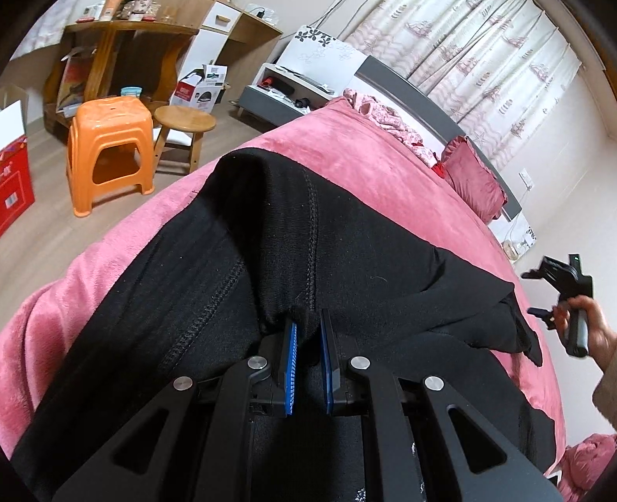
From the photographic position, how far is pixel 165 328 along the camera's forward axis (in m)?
0.08

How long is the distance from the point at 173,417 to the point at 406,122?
5.900ft

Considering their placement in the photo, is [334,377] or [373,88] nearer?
[334,377]

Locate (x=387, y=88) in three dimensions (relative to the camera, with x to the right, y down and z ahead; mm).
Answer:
(534, -1104, 1292)

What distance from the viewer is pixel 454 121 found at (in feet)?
4.33

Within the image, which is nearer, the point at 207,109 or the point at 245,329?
the point at 245,329

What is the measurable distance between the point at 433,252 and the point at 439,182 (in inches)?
38.25

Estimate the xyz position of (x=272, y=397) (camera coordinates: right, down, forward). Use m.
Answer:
(-0.011, 0.044, 0.062)

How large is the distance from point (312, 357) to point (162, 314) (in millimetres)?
72

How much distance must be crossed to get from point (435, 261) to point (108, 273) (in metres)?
0.24

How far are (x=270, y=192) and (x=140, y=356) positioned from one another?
0.10 m

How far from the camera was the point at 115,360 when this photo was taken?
0.07 m

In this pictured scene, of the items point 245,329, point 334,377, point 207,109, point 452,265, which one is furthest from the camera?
point 207,109

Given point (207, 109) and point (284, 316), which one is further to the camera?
point (207, 109)

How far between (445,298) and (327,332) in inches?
4.71

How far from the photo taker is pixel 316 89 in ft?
3.99

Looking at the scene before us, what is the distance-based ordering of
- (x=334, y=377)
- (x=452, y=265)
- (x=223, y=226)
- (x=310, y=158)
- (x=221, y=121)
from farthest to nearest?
1. (x=221, y=121)
2. (x=310, y=158)
3. (x=452, y=265)
4. (x=223, y=226)
5. (x=334, y=377)

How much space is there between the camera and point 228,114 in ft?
4.55

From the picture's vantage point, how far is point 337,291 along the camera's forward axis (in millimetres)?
124

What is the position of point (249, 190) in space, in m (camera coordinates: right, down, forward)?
(-0.033, -0.034, 0.129)

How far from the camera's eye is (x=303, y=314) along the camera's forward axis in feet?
0.36

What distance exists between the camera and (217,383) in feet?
0.22

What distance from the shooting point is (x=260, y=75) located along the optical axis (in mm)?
1233
